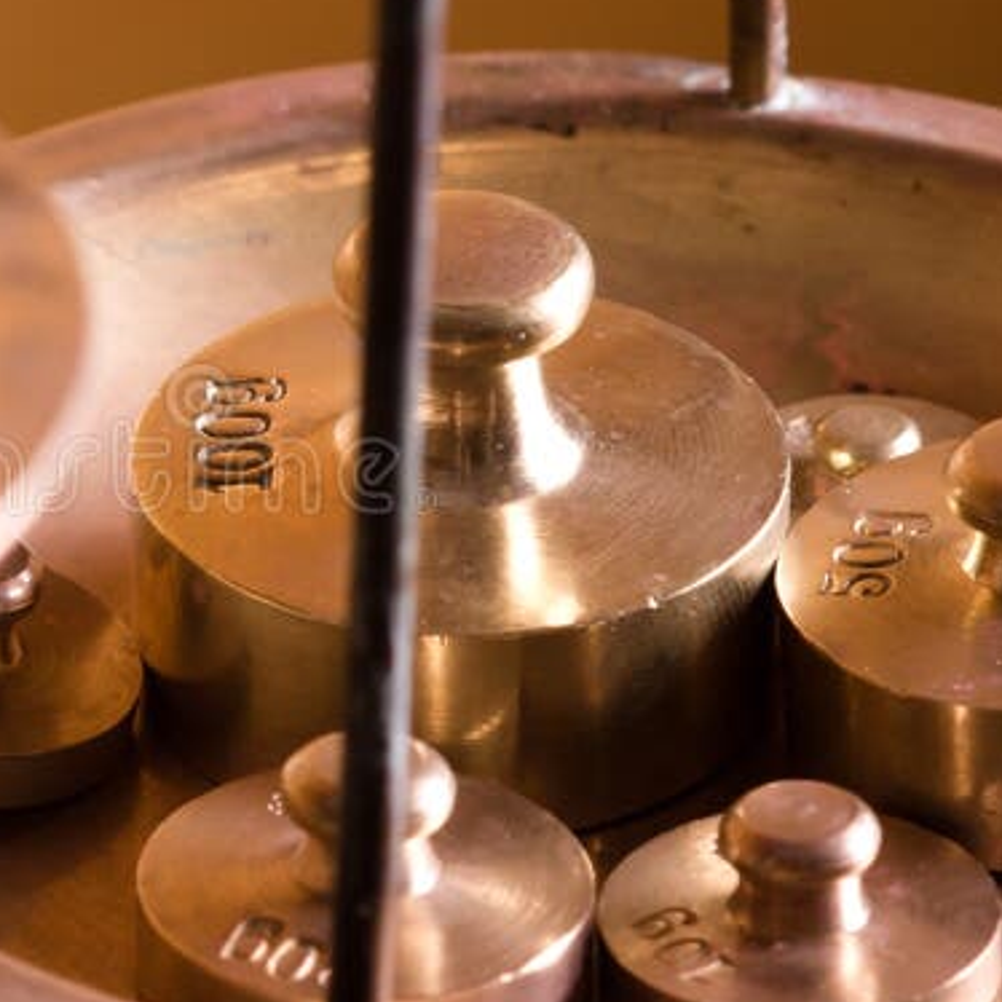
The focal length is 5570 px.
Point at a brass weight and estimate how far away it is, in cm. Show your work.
Location: (513, 529)
Opposite edges: (143, 518), (780, 534)
Size in the image = sqrt((780 - 143)**2 + (534 - 518)**2) = 637 px
Physical size ~ 3.0 cm
Depth = focal length * physical size / size in the image = 5570 * 3.0 / 637 = 26.2 cm
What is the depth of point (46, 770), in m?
0.26
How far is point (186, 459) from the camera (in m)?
0.27
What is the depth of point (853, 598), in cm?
26.0
